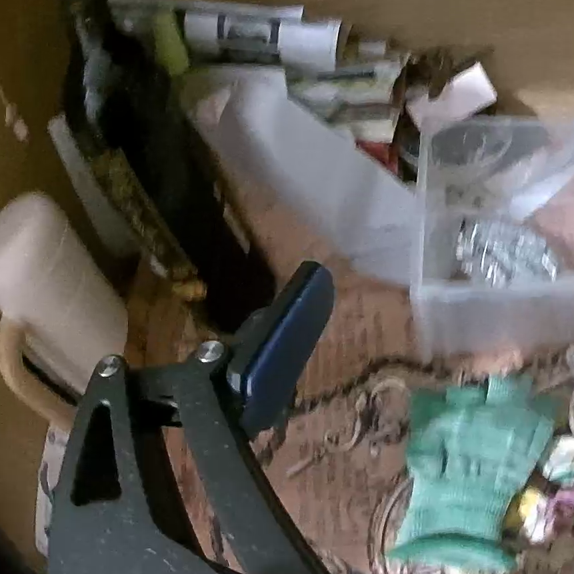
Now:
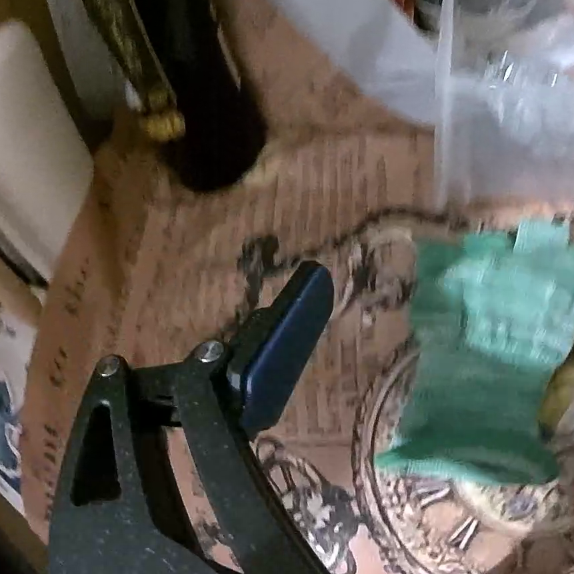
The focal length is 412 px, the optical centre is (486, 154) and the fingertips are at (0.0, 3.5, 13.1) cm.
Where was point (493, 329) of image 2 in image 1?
[466, 466]
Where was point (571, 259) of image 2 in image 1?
[527, 416]
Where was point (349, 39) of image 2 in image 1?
[339, 204]
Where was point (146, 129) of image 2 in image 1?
[171, 288]
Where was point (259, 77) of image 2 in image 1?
[264, 241]
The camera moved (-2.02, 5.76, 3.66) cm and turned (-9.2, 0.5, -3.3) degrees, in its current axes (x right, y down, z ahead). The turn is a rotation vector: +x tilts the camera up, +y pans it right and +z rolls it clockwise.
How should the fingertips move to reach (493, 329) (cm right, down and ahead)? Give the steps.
Same point in image 1: (466, 466)
Lens distortion: too large to triangulate
Depth by eye: about 13.4 cm
Right of the camera: about 0.2 cm
Down from the camera: about 6.1 cm
From the fingertips = (right, down, depth) - fingertips = (0.2, 6.1, 13.4) - (0.0, 3.5, 13.1) = (0.2, 2.6, 0.3) cm
Between the fingers? no
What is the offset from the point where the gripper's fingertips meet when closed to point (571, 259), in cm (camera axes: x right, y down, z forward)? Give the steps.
Same point in image 1: (527, 416)
Lens distortion: too large to triangulate
Depth by eye: about 15.8 cm
Right of the camera: about 3.4 cm
Down from the camera: about 4.2 cm
From the fingertips = (right, down, depth) - fingertips = (3.4, 4.2, 15.8) - (0.0, 3.5, 13.1) = (3.4, 0.7, 2.7) cm
Between the fingers? no
